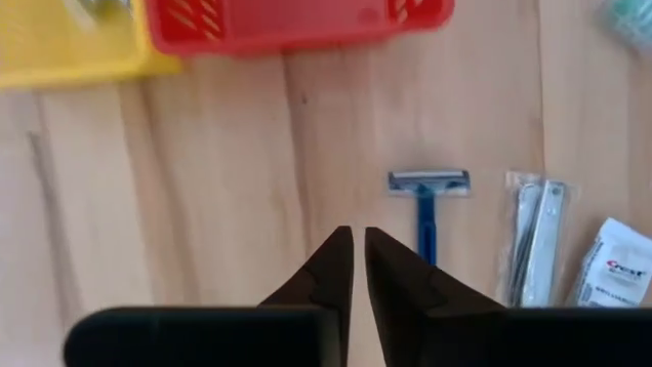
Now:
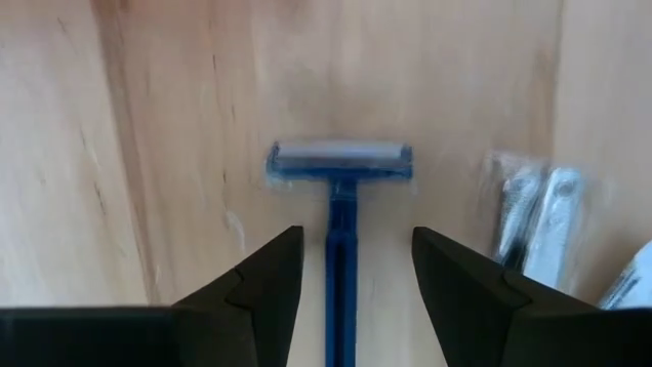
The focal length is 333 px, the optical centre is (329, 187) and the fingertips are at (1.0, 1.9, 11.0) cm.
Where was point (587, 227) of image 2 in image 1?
[570, 213]
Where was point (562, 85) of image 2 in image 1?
[547, 132]
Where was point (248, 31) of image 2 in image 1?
[370, 111]
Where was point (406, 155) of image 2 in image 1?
[465, 174]
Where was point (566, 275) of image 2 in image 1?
[561, 244]
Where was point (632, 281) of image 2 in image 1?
[599, 244]
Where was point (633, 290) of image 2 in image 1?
[601, 249]
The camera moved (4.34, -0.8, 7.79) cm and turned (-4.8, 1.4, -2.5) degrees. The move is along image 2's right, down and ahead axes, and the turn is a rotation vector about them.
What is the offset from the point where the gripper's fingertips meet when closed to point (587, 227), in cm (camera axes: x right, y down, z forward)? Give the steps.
In image 1: (570, 213)
Lens distortion: small
Corrected for the turn = (570, 213) rotated by (4.8, -1.4, 2.5) degrees = (556, 195)
Disparity in y = 195 - 227 = -32 px
Pixels from centre = 195 - 187 = 8 px
Depth = (focal length * move down - pixels from centre * move ahead) / disparity = (333 * (-0.8) - 8 * 7.79) / (-32) = (-266.4 - 62.32) / (-32) = -328.72 / (-32) = 10.3 cm
Right of the camera = (x - centre x) * depth / focal length = (587 - 329) * 10.3 / 333 = 8.0 cm
Down from the camera = (y - centre y) * depth / focal length = (227 - 187) * 10.3 / 333 = 1.2 cm
From the fingertips = (right, down, depth) - fingertips = (8.0, 1.2, 10.3) - (1.0, 1.9, 11.0) = (7.0, -0.7, -0.7) cm
Between the fingers? no
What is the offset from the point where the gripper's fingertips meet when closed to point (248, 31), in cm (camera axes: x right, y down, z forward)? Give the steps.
In image 1: (370, 111)
Lens distortion: small
Corrected for the turn = (370, 111) rotated by (4.8, -1.4, 2.5) degrees = (367, 83)
Disparity in x = 367 - 248 = 119 px
Pixels from centre = 367 - 329 = 38 px
Depth = (focal length * move right - pixels from centre * move ahead) / disparity = (333 * 4.34 - 38 * 7.79) / 119 = (1445.22 - 296.02) / 119 = 1149.2 / 119 = 9.7 cm
Right of the camera = (x - centre x) * depth / focal length = (248 - 329) * 9.7 / 333 = -2.4 cm
Down from the camera = (y - centre y) * depth / focal length = (31 - 187) * 9.7 / 333 = -4.5 cm
From the fingertips = (right, down, depth) - fingertips = (-2.4, -4.5, 9.7) - (1.0, 1.9, 11.0) = (-3.4, -6.4, -1.3) cm
Between the fingers? no
